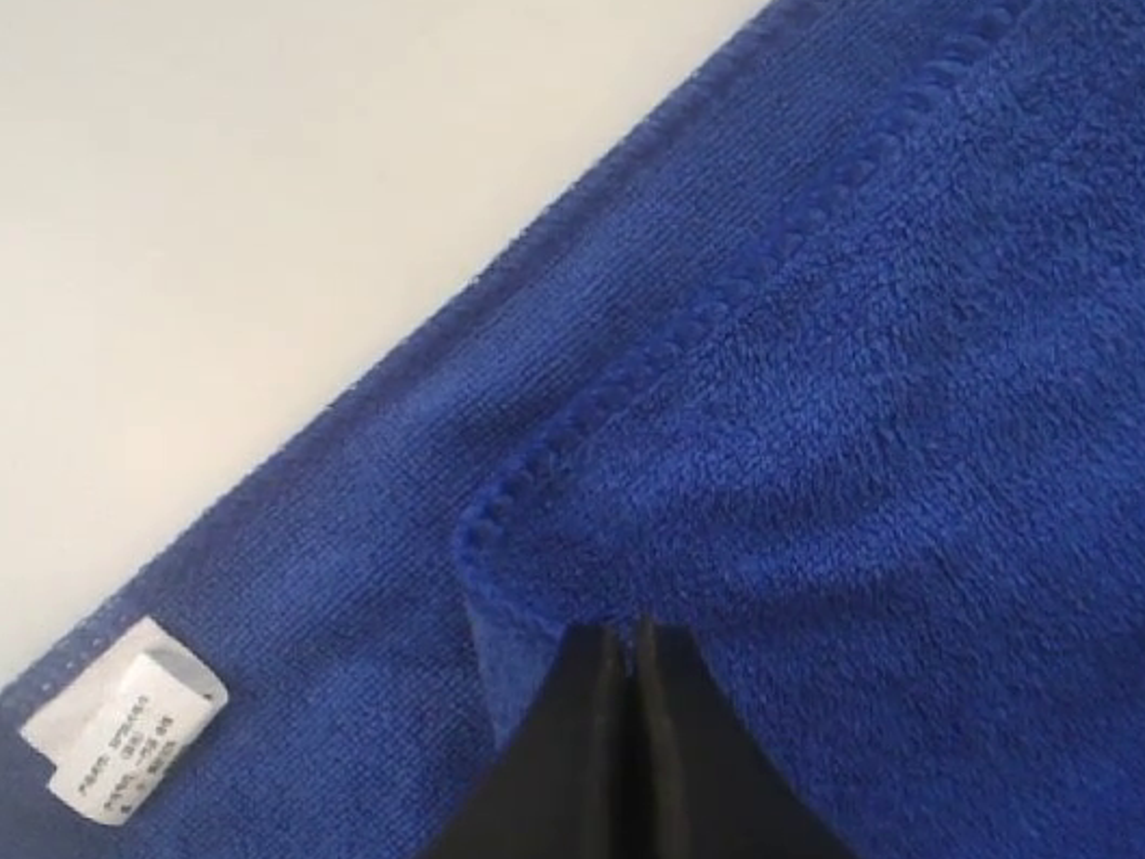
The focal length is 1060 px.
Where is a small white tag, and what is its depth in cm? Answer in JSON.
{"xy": [146, 697], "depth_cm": 16.5}
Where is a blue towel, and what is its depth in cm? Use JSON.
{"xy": [890, 377], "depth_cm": 15.2}
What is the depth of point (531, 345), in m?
0.162
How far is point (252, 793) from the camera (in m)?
0.169
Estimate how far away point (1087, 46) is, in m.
0.150
